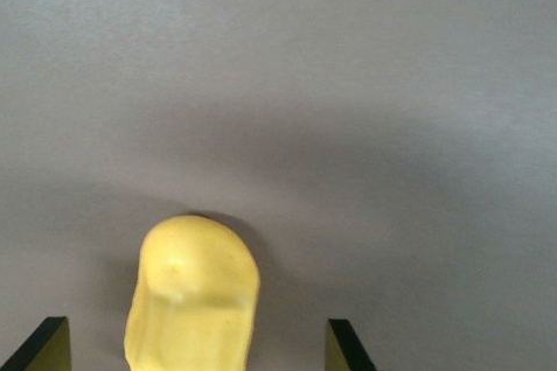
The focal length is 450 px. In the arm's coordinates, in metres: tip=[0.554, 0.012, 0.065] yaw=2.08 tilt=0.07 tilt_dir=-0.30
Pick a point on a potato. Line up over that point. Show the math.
Potato: pixel (193, 327)
Spot straight below the gripper: (200, 339)
Error right in the picture ≈ -0.002 m
Error up in the picture ≈ 0.005 m
Picture right, in the arm's axes = (cos(yaw), sin(yaw)) = (cos(2.08), sin(2.08)) = (-0.487, 0.873)
Picture up, in the arm's axes = (-sin(yaw), cos(yaw)) = (-0.873, -0.487)
Move = error right × picture right + error up × picture up = -0.002 × (-0.487, 0.873) + 0.005 × (-0.873, -0.487) = (-0.003, -0.004) m
Target = tip + move = (0.554, 0.012) + (-0.003, -0.004) = (0.551, 0.008) m
Length of the move = √((-0.003)² + (-0.004)²) = 0.005 m
Already lined up (within 0.02 m)? 0.005 < 0.02, so yes
